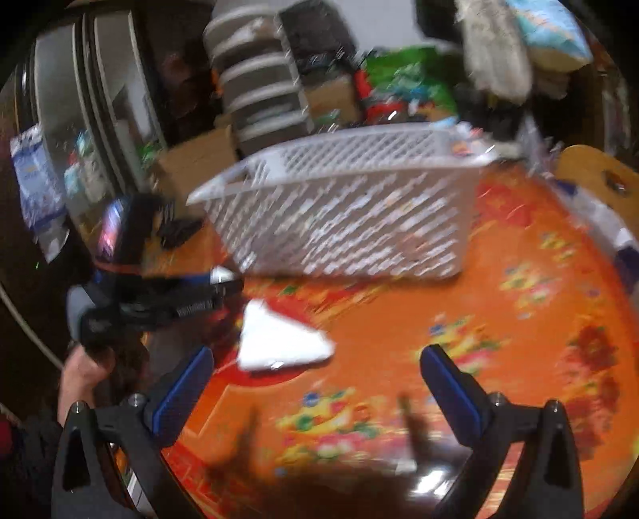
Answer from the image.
Looking at this photo, is the point at 287,474 farther from the camera than the point at 175,356? Answer yes or no.
no

distance from camera to the point at 403,92? Roughly is fine.
about 791 mm

Depth to the point at 162,94, please. Roughly is fine.
about 719 mm

Say the depth of the point at 242,130. Roughly is fine.
about 631 mm

What's the 3D distance the point at 175,356 to the point at 296,314? Roughly is fine.
about 150 mm

Can you tell me whether the point at 296,314 or the point at 430,158 is closer to the camera?
the point at 296,314

